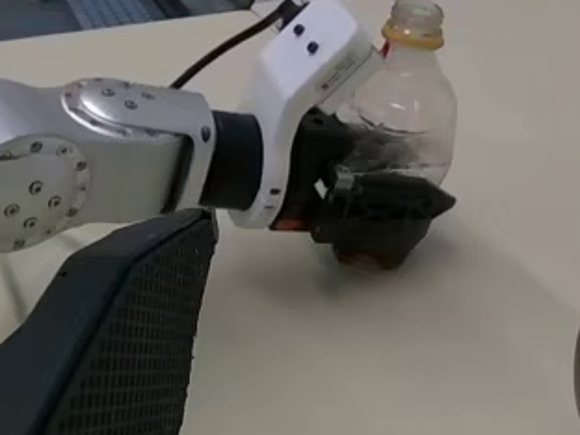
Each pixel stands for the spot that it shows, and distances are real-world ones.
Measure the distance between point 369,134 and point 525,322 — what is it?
13.6cm

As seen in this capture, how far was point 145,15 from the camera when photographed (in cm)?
102.6

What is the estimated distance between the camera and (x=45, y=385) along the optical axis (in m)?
0.065

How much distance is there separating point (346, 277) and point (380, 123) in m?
0.094

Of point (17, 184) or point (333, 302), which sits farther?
point (333, 302)

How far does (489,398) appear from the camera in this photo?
36.0 cm

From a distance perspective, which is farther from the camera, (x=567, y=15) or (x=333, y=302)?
(x=567, y=15)

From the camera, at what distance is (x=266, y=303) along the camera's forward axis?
0.409 meters

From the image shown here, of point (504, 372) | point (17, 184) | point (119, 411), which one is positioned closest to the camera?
point (119, 411)

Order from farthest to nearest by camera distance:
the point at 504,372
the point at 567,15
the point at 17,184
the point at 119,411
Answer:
the point at 567,15 > the point at 504,372 > the point at 17,184 > the point at 119,411

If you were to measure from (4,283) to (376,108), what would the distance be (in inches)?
8.73

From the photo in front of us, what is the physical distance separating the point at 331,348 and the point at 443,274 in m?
0.088

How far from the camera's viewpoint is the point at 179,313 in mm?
90

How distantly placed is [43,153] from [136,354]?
9.11 inches

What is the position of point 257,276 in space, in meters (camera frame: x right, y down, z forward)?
(-0.017, 0.033, 0.426)

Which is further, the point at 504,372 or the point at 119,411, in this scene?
the point at 504,372

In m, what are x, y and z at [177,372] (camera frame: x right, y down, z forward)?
(-0.013, 0.018, 0.090)

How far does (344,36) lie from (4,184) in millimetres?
149

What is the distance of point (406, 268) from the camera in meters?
0.433

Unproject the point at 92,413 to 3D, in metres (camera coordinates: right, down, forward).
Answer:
(-0.017, 0.017, 0.069)

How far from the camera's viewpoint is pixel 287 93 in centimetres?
32.6

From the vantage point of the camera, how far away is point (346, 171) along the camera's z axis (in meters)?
0.380

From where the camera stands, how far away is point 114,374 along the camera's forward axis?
73 mm
